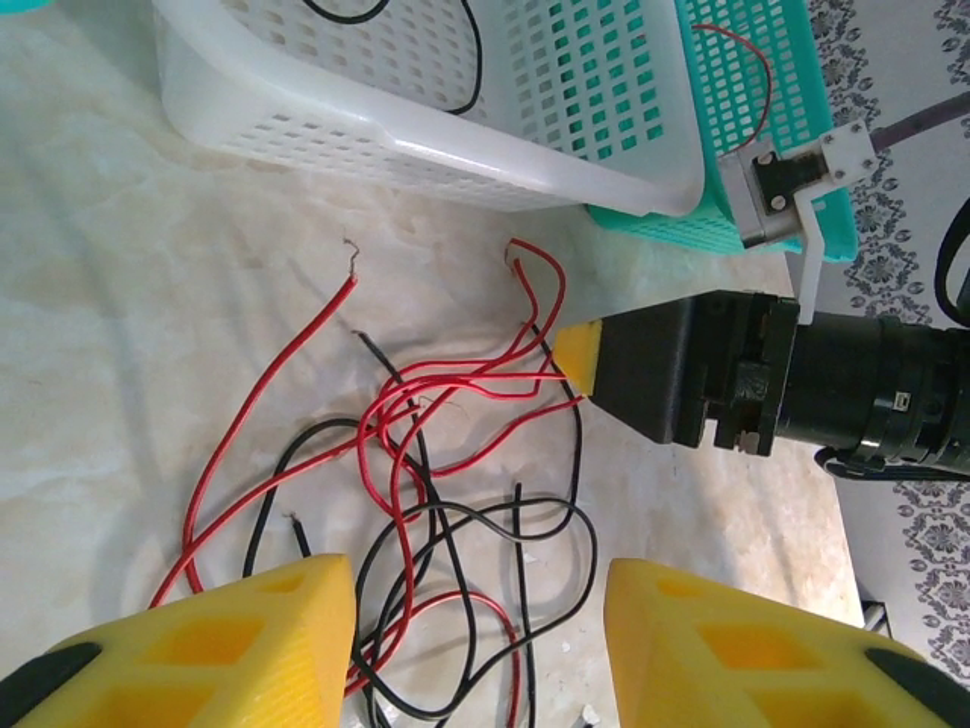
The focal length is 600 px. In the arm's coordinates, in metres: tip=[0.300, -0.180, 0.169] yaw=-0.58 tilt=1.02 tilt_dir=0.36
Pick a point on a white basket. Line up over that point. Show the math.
White basket: pixel (267, 82)
Spot straight below the gripper: (171, 566)
Gap right in the picture: about -0.025 m (measured parallel to the ground, though from here the point appears right of the landing spot)
Gap up in the picture: about 0.114 m
Picture right, in the arm's axes = (cos(yaw), sin(yaw)) = (cos(-0.58), sin(-0.58)) = (0.836, -0.548)
Picture up, in the arm's axes = (-sin(yaw), cos(yaw)) = (0.548, 0.836)
Move = gap right * picture right + gap up * picture up = -0.025 * (0.836, -0.548) + 0.114 * (0.548, 0.836) = (0.042, 0.109) m
Goal = tip + move = (0.300, -0.180) + (0.042, 0.109) = (0.342, -0.071) m
Distance to move = sqrt(0.042^2 + 0.109^2) = 0.117 m
Lined up already (within 0.02 m)? 0.117 >= 0.02, so no
